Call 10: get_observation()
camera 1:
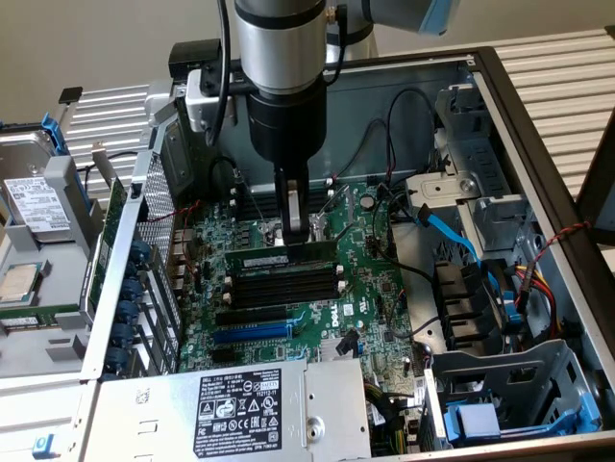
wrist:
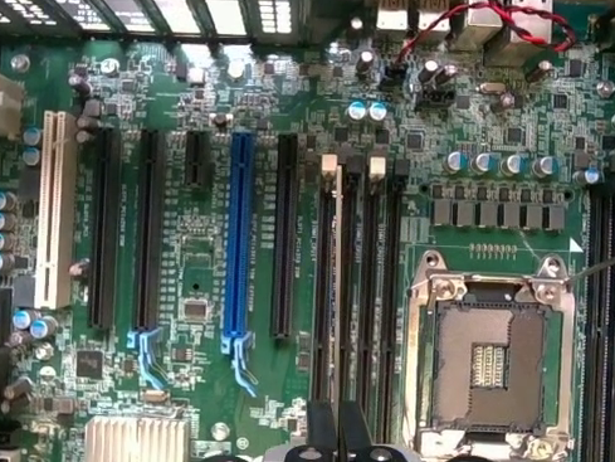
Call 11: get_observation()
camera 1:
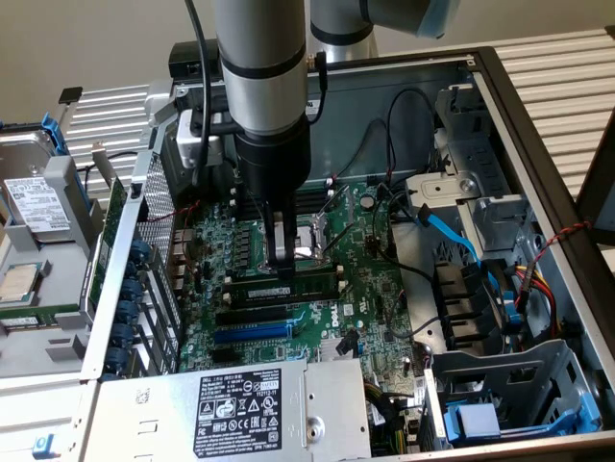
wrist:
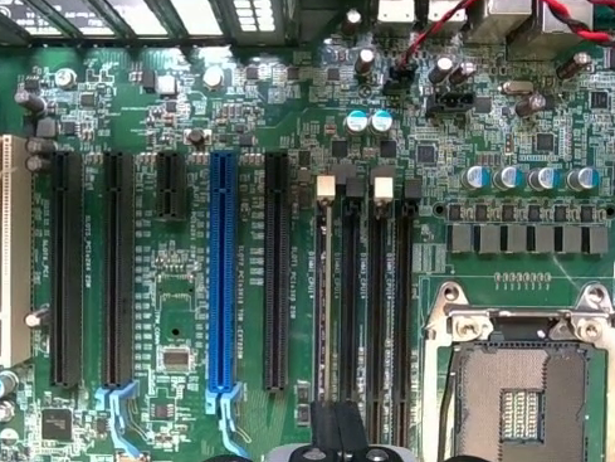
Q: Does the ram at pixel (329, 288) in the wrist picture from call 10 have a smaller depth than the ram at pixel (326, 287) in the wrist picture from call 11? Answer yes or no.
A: No.
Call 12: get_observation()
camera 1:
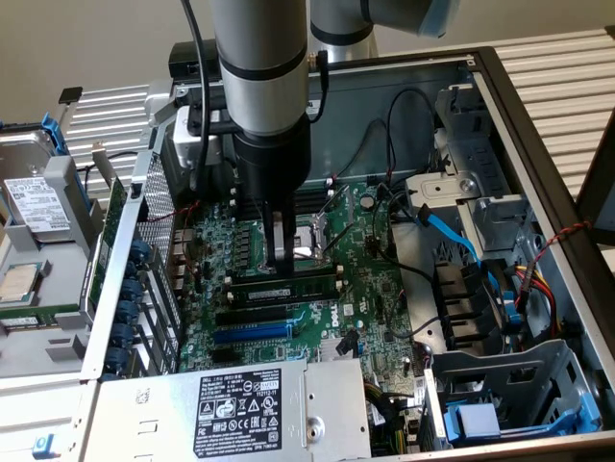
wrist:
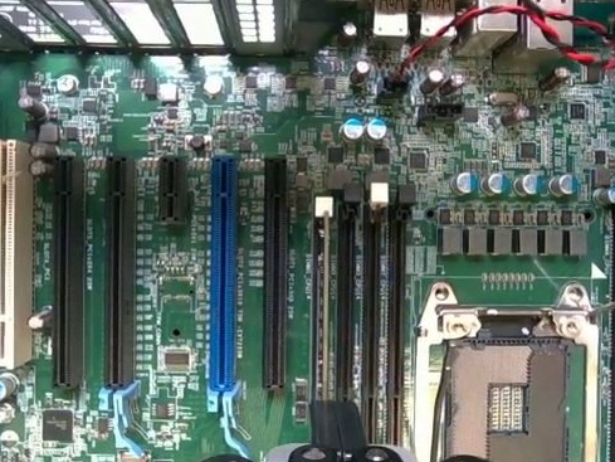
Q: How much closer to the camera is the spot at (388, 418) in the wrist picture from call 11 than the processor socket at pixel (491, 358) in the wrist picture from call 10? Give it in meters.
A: 0.035m.
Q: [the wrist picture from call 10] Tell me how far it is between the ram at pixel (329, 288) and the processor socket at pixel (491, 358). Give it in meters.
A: 0.080m.
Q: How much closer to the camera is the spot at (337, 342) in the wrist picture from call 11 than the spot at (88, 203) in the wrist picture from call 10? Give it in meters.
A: 0.032m.
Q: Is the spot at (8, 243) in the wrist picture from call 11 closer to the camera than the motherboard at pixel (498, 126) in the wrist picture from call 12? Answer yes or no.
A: Yes.
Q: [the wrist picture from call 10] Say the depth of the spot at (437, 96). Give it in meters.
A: 0.220m.
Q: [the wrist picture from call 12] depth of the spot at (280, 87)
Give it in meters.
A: 0.201m.
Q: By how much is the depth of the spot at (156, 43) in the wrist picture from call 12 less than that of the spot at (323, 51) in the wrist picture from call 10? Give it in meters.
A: 0.038m.
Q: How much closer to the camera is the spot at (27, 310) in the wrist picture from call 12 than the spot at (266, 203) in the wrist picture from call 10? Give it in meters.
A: 0.039m.
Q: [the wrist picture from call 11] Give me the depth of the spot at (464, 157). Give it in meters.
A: 0.193m.
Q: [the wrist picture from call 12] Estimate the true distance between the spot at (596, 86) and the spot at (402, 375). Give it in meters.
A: 0.144m.
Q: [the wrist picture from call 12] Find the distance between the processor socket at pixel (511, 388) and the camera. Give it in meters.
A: 0.204m.
